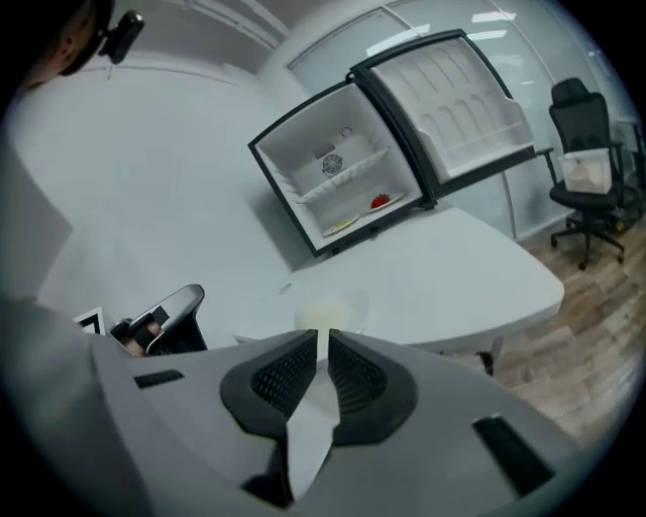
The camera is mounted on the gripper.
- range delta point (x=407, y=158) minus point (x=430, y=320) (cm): 23.5
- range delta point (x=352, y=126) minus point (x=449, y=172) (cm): 21.4
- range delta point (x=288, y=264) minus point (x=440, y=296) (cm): 49.7
